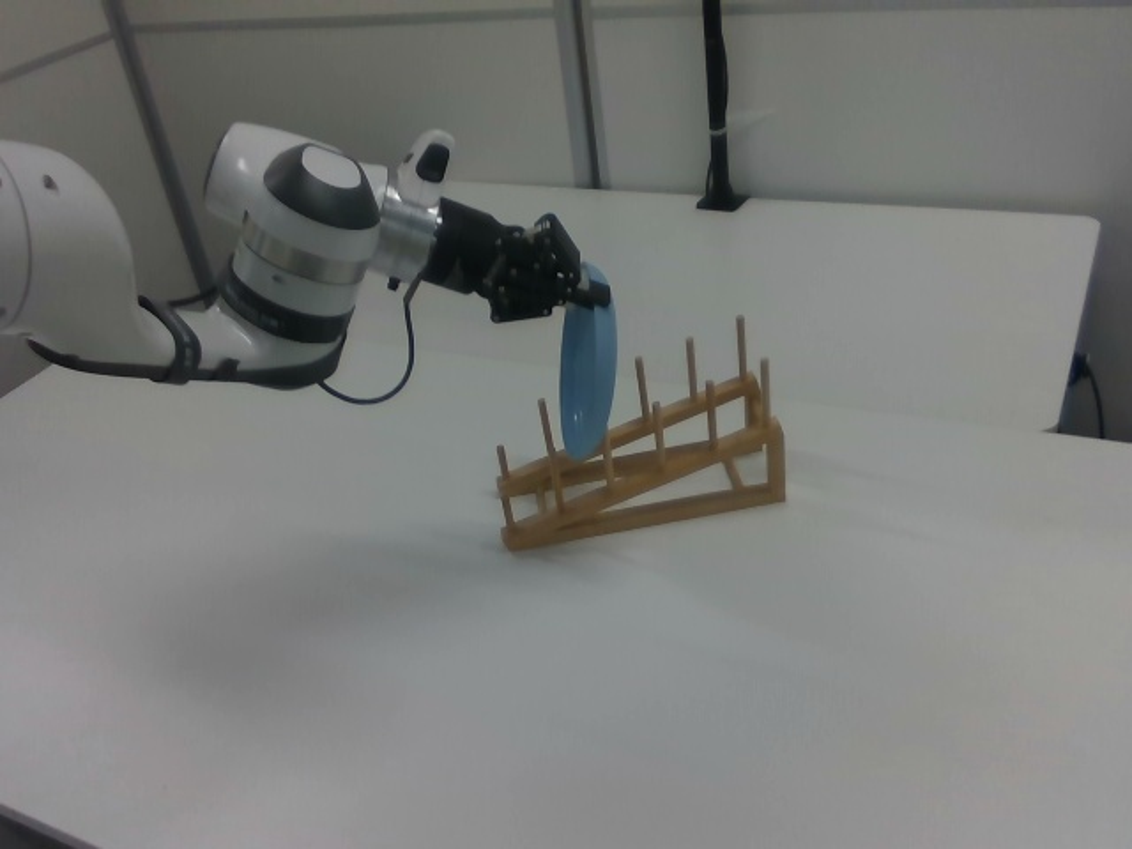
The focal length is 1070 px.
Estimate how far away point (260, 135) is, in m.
0.86
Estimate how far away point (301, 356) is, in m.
0.83
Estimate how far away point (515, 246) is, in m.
0.94
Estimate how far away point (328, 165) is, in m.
0.82
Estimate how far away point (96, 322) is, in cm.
65.6
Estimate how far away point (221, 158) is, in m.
0.84
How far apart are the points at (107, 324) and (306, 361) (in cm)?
19.1
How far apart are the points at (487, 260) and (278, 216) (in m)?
0.20
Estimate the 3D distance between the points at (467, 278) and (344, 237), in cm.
16.1
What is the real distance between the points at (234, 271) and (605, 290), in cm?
33.7
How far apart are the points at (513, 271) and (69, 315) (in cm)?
40.7
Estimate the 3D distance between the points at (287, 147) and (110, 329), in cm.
25.6
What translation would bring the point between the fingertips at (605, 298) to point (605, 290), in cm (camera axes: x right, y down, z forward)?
-0.1, -0.5, -1.7
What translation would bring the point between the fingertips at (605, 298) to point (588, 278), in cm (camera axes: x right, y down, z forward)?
-1.7, -1.6, -1.9
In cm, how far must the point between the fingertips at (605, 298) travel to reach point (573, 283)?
4.5
